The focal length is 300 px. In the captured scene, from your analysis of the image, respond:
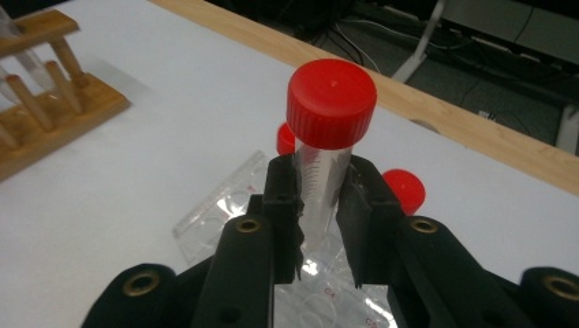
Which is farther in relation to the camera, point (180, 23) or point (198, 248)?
point (180, 23)

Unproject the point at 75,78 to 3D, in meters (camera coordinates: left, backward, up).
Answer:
(0.223, -0.308, 0.089)

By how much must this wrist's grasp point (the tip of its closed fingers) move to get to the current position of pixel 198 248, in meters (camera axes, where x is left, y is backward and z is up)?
(0.058, -0.051, -0.040)

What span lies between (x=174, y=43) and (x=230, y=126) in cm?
18.5

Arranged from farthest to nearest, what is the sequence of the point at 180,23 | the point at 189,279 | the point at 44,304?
the point at 180,23 → the point at 44,304 → the point at 189,279

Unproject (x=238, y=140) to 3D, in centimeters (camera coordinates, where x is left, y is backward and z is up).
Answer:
(5.3, -30.9, 2.4)

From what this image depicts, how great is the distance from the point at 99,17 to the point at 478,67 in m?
1.810

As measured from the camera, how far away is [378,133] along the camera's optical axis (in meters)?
0.332

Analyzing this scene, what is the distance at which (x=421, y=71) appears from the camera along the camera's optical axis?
1550mm

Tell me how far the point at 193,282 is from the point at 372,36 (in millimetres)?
1950

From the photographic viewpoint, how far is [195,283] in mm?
66

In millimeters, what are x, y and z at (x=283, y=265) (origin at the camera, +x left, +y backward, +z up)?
(1, -79, -27)

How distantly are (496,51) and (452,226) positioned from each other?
1989 millimetres

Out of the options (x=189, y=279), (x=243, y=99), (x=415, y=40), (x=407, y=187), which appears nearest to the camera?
(x=189, y=279)

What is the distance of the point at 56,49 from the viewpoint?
27.9 cm

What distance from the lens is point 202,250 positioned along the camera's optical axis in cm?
16.3

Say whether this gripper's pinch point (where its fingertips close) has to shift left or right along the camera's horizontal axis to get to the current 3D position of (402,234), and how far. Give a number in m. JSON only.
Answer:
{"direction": "right", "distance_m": 0.017}

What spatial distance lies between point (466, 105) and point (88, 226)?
5.102ft

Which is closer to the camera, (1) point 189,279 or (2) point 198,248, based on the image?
(1) point 189,279

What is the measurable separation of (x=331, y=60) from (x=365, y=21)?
79.20 inches

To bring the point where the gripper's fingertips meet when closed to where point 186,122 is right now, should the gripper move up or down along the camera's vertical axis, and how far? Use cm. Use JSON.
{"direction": "up", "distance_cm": 5.1}

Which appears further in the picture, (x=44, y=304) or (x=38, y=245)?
(x=38, y=245)

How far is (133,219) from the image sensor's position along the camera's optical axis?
0.802 ft

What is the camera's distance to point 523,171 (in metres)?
0.338

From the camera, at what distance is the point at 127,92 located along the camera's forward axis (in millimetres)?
342

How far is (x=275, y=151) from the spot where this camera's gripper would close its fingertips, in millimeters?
194

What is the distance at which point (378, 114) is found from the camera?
35.2 centimetres
